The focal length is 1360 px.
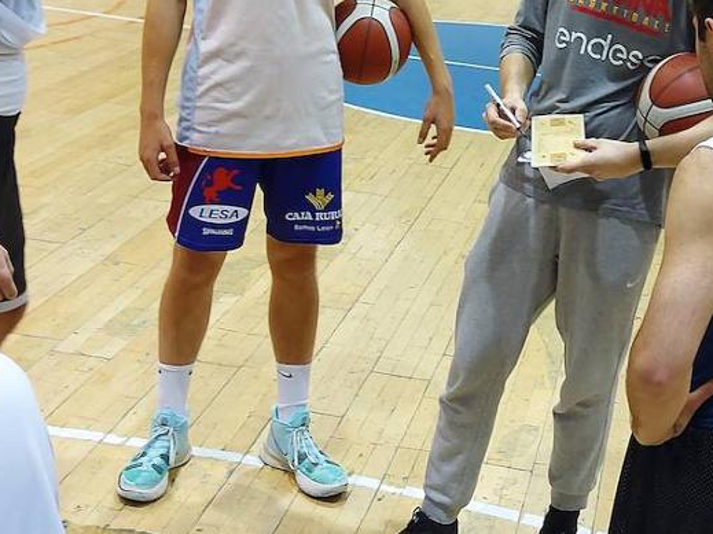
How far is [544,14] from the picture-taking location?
11.4ft

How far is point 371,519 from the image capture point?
3.66 m

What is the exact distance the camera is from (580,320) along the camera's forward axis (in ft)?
10.7

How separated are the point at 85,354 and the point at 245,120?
128cm

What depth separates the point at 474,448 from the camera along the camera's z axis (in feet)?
11.0

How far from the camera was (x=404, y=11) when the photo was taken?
377cm

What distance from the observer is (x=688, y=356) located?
2.17m

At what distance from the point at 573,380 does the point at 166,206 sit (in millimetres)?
3049

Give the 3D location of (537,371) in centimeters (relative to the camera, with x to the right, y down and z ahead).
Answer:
(63, 36, 474)

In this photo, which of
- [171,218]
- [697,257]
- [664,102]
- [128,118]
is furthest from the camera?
[128,118]

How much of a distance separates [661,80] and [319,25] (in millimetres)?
971

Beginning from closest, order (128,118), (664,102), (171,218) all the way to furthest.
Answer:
(664,102) → (171,218) → (128,118)

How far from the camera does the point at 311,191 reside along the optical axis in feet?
11.9

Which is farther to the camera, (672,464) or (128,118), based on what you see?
(128,118)

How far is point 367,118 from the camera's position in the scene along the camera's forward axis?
304 inches

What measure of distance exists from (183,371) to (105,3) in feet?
22.8

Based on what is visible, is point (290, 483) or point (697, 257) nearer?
point (697, 257)

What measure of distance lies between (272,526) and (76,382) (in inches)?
38.6

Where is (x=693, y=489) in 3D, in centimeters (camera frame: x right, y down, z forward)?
(58, 38, 238)

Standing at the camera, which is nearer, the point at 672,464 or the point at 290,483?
the point at 672,464

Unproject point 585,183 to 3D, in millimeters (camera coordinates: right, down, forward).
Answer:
(542, -199, 3201)

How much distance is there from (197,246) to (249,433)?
722 millimetres

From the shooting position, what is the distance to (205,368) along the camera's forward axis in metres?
4.45
